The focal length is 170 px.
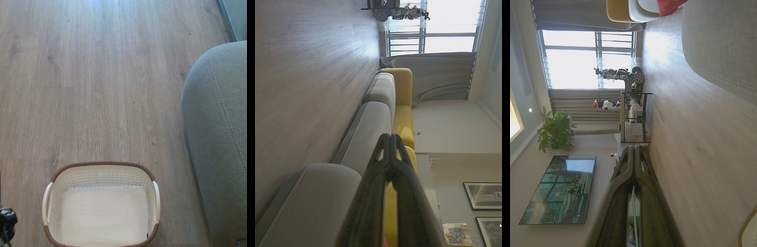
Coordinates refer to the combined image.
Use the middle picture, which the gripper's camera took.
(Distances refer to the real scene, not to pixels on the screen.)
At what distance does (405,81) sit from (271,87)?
263.5 centimetres

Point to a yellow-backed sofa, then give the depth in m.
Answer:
[402, 113], 2.850 m

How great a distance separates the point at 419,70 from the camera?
3.680 m

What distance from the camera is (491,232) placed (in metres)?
1.858

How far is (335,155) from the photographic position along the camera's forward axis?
126.5cm

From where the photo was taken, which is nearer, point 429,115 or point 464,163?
point 464,163

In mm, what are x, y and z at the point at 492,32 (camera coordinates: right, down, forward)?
(2512, -2019, 3405)

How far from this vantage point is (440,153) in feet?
8.100

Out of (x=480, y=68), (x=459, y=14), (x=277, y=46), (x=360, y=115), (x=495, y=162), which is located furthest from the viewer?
(x=480, y=68)

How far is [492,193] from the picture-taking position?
7.466 ft

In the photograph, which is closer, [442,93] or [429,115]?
[429,115]

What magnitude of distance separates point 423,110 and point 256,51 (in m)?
3.407

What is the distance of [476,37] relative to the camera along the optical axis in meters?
3.579

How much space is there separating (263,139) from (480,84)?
15.235ft

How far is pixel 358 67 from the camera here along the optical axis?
6.050 ft

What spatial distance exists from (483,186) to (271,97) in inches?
109.97

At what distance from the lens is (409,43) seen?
12.192 ft

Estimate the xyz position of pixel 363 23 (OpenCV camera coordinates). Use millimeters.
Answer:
(-191, -1266, 2106)
